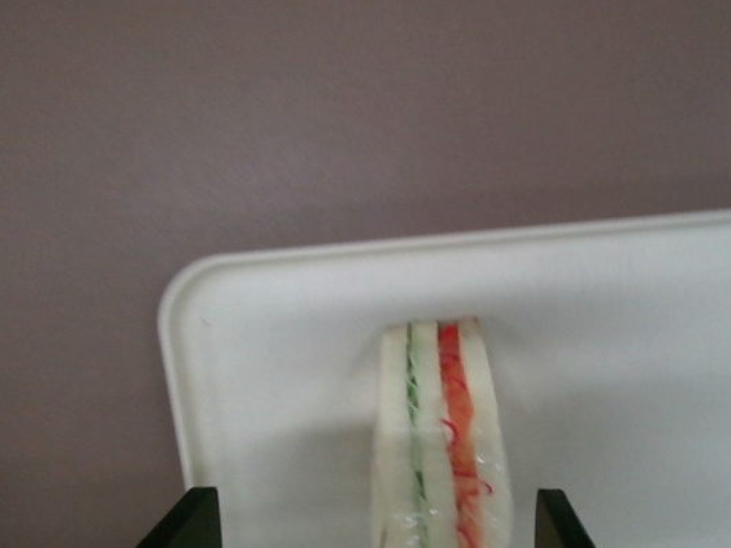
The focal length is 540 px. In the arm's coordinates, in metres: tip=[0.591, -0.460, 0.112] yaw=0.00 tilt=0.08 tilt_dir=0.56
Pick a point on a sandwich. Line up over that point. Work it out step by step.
Sandwich: pixel (440, 469)
Spot straight below the gripper: (381, 423)
Gap right in the picture ≈ 0.024 m
Gap up in the picture ≈ -0.015 m
Picture right, in the arm's axes = (cos(yaw), sin(yaw)) = (cos(0.00), sin(0.00)) = (1.000, 0.000)
Picture up, in the arm's axes = (-sin(yaw), cos(yaw)) = (0.000, 1.000)
Move = gap right × picture right + gap up × picture up = 0.024 × (1.000, 0.000) + (-0.015) × (0.000, 1.000) = (0.024, -0.015) m
Target = tip + move = (0.591, -0.460) + (0.024, -0.015) = (0.615, -0.475) m
Distance to move = √(0.024² + (-0.015)²) = 0.028 m
Lined up to begin with (within 0.02 m)? 0.028 ≥ 0.02, so no
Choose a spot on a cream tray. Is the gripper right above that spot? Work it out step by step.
Cream tray: pixel (668, 346)
Spot straight below the gripper: (381, 423)
Gap right in the picture ≈ 0.152 m
Gap up in the picture ≈ 0.024 m
Picture right, in the arm's axes = (cos(yaw), sin(yaw)) = (cos(0.00), sin(0.00)) = (1.000, 0.000)
Picture up, in the arm's axes = (-sin(yaw), cos(yaw)) = (0.000, 1.000)
Move = gap right × picture right + gap up × picture up = 0.152 × (1.000, 0.000) + 0.024 × (0.000, 1.000) = (0.152, 0.024) m
Target = tip + move = (0.591, -0.460) + (0.152, 0.024) = (0.743, -0.436) m
Distance to move = √(0.152² + 0.024²) = 0.154 m
Lined up (within 0.02 m)? 0.154 ≥ 0.02, so no
